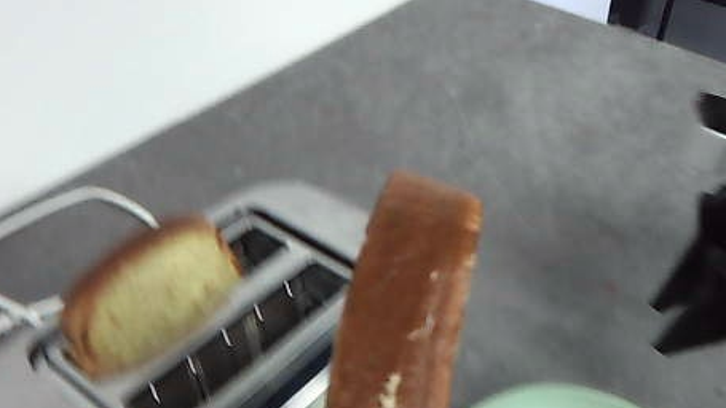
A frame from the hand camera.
the bread near (x=153, y=290) len	3.9 inches.
the bread near (x=153, y=290) distance from viewpoint	15.7 inches.
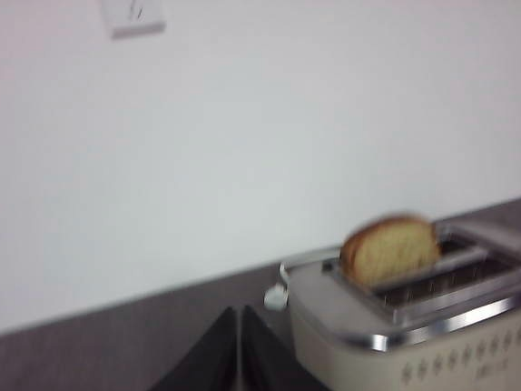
the bread distance from viewpoint	16.3 inches.
